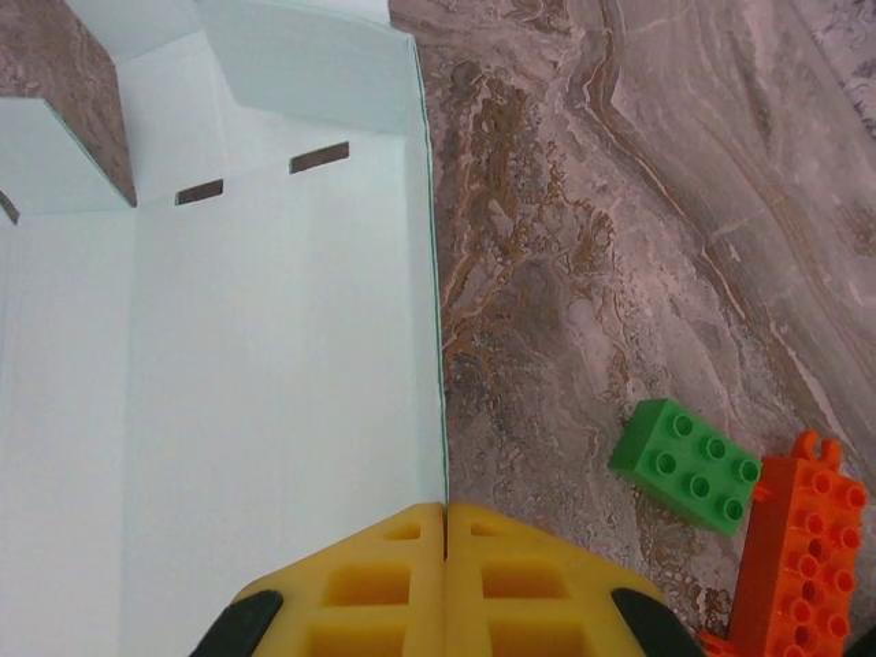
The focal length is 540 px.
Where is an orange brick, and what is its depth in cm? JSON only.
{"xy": [797, 548], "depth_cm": 20.3}
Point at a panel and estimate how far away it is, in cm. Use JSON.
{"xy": [247, 357], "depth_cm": 15.2}
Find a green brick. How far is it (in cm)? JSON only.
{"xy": [686, 461], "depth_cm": 19.8}
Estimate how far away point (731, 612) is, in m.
0.213
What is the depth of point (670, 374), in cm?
22.6
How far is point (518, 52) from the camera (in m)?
0.238
